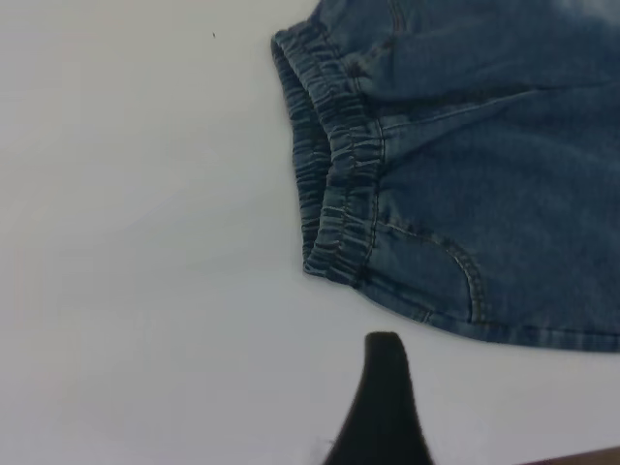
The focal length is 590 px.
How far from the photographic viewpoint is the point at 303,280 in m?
0.452

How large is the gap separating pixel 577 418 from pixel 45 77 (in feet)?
1.704

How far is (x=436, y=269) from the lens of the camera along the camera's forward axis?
0.432 m

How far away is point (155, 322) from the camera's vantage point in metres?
0.444

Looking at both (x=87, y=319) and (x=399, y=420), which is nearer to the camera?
(x=399, y=420)

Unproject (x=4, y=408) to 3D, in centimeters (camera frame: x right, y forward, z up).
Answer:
(-22.0, 42.1, -11.9)

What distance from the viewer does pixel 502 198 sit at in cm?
45.3

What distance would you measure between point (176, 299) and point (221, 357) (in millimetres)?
58

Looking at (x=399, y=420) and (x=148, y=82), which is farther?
(x=148, y=82)

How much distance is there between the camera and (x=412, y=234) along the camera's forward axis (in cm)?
44.1

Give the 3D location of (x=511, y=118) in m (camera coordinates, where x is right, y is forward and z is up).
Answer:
(0.152, 0.466, 0.094)

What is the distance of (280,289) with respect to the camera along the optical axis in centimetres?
45.0

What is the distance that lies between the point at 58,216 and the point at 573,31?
1.471 feet

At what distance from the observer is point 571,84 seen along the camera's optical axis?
0.475 meters

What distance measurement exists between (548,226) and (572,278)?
0.138ft

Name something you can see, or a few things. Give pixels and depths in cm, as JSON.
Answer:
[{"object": "waistband", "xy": [339, 173], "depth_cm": 45.3}]

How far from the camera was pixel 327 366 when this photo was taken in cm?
42.3

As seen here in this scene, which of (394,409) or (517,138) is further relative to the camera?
(517,138)
